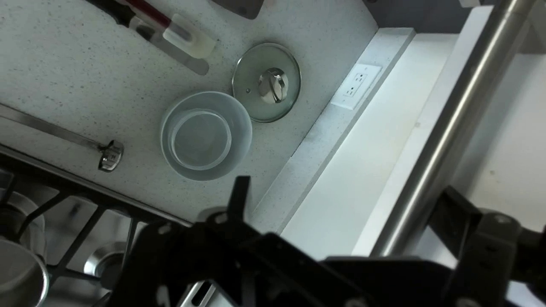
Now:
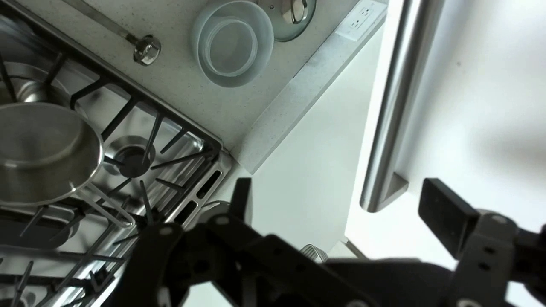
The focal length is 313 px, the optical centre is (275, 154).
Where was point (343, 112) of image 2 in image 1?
[346, 189]
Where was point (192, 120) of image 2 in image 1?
[179, 218]
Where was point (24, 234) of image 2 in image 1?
out of view
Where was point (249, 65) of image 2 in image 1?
[225, 154]
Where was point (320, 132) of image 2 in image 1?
[324, 216]
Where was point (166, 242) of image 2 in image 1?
on the gripper
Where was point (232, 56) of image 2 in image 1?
[209, 146]
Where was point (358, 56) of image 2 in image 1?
[357, 124]
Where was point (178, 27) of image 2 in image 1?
[147, 127]
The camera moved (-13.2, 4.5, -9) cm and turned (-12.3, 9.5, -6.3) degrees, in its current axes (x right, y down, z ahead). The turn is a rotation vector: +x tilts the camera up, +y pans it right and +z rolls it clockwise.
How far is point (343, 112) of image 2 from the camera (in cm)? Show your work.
Same point in image 1: (346, 189)
Lens distortion: small
With the camera's turn undone = (346, 189) rotated by (12.3, -9.5, 6.3) degrees = (292, 126)
Disparity in x = 292 - 343 = -51 px
Pixels from centre = 292 - 275 = 17 px
Depth = (focal length * move right - pixels from centre * move ahead) / disparity = (313 * (-13.2) - 17 * (-9)) / (-51) = (-4131.6 - (-153)) / (-51) = -3978.6 / (-51) = 78.0 cm
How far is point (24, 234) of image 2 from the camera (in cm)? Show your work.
Same point in image 1: out of view, so can't triangulate
Depth by eye: about 61.7 cm
